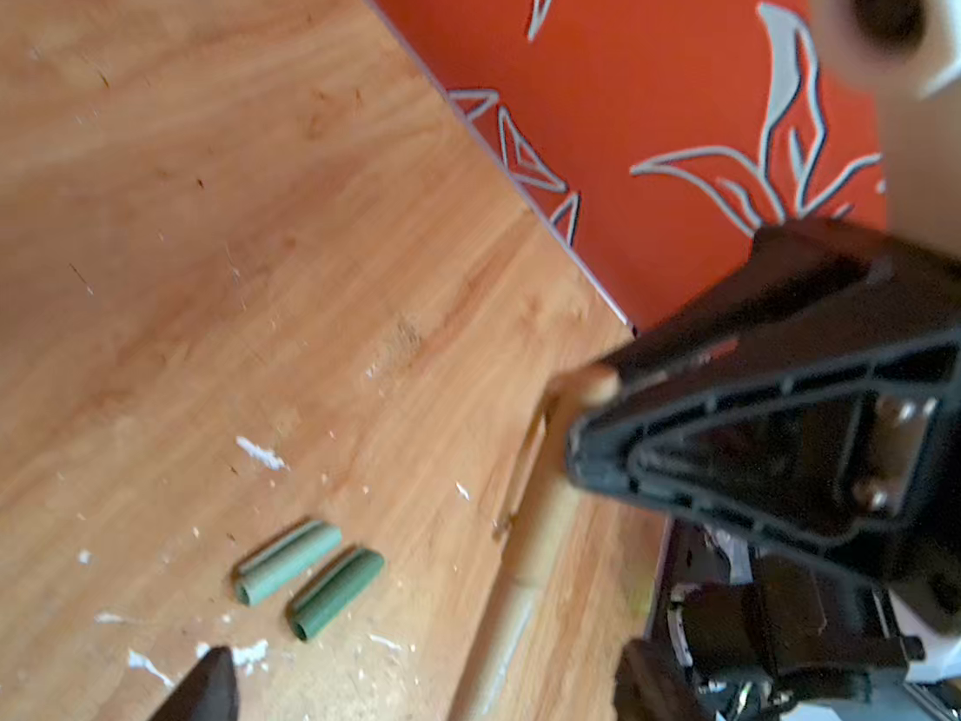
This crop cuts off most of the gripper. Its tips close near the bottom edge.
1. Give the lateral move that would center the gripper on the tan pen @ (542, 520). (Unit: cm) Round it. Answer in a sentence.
That's 3 cm to the right.
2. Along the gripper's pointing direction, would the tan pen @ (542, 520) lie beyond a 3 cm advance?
Yes
